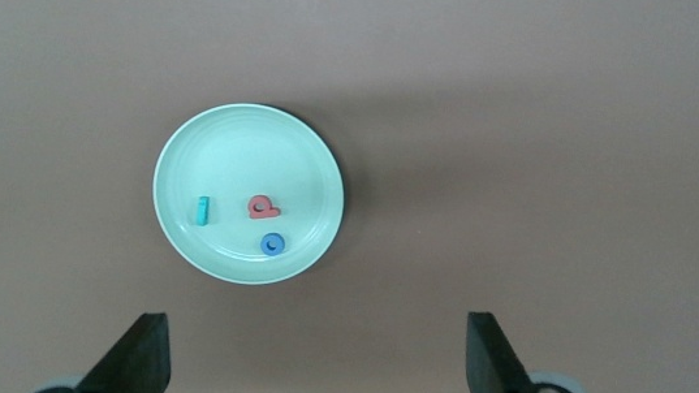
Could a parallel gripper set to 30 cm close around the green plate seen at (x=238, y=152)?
Yes.
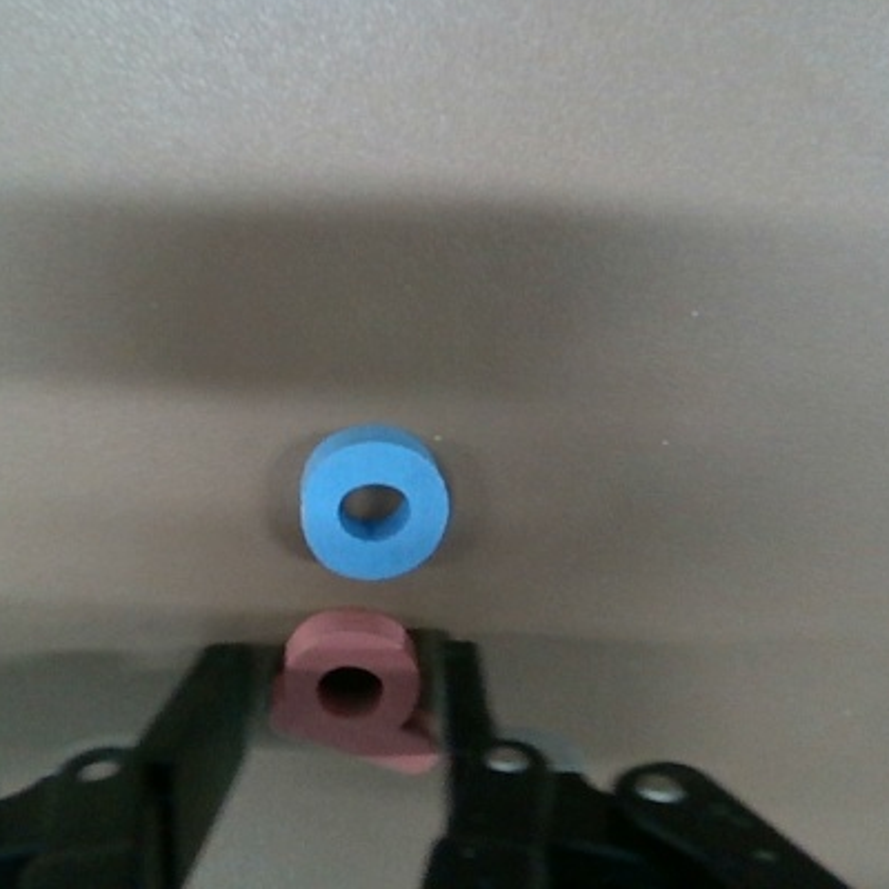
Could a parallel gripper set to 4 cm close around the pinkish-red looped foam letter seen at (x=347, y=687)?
Yes.
